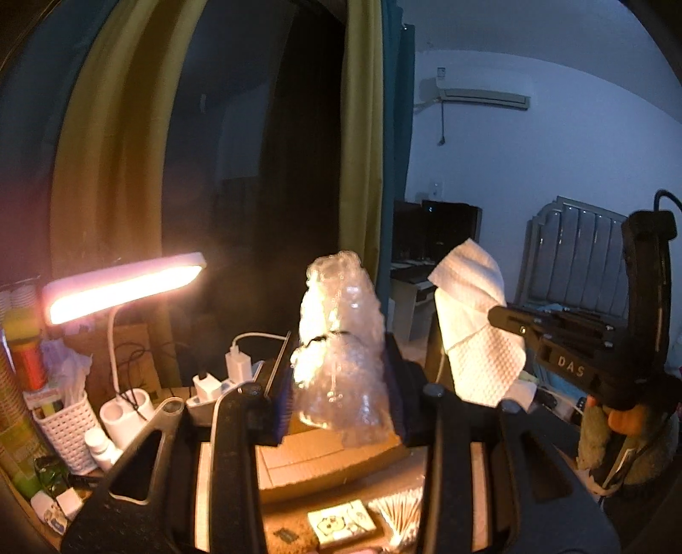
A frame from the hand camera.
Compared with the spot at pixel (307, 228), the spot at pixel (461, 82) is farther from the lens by 498 mm.
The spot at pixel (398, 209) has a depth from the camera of 1549 mm.
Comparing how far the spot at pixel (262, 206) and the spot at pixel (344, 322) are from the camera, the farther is the spot at pixel (262, 206).
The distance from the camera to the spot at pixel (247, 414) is 67 mm.
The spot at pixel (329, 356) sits 94 mm from the camera.
